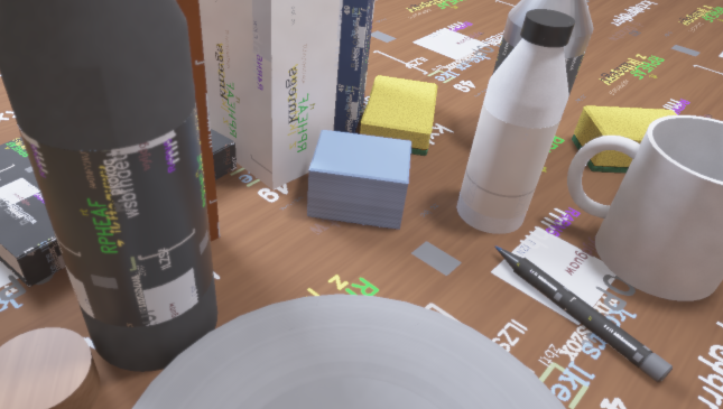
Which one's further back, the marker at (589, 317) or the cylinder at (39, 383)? the marker
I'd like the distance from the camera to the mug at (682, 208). 363 millimetres
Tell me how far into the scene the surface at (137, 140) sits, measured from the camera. 226 millimetres
